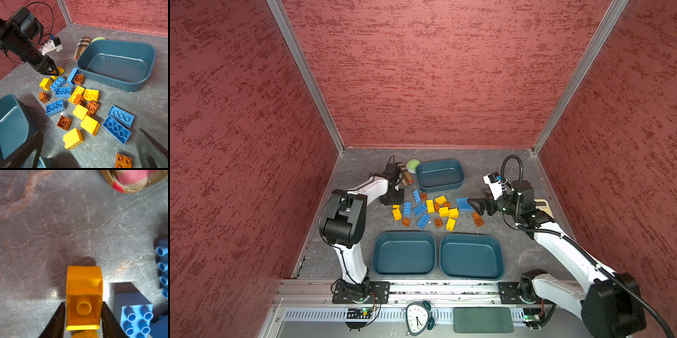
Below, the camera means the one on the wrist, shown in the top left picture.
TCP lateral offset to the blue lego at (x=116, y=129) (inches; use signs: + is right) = +2.9
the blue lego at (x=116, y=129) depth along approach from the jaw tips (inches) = 4.0
